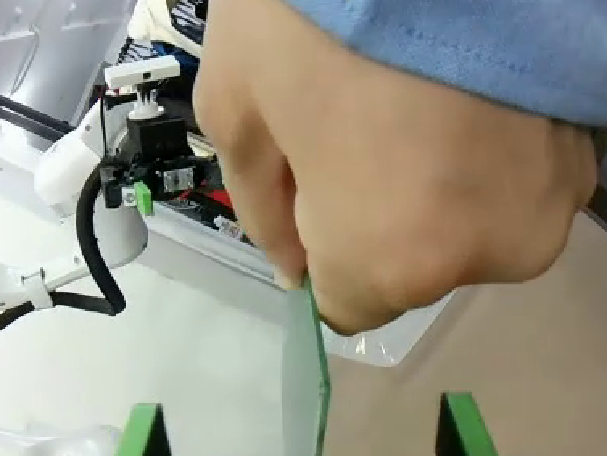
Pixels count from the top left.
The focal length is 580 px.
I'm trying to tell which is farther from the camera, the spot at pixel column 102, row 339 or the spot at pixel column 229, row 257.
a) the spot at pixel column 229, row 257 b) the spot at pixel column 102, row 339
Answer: a
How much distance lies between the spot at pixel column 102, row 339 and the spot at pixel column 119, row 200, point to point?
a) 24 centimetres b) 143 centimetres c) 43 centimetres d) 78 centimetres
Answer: b
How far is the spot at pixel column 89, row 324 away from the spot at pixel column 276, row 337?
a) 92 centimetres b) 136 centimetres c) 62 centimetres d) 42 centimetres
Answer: c
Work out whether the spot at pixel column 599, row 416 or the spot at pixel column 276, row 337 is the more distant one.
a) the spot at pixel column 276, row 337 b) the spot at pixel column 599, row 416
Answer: a
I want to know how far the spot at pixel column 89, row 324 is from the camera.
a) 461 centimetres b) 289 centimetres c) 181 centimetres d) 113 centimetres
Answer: c
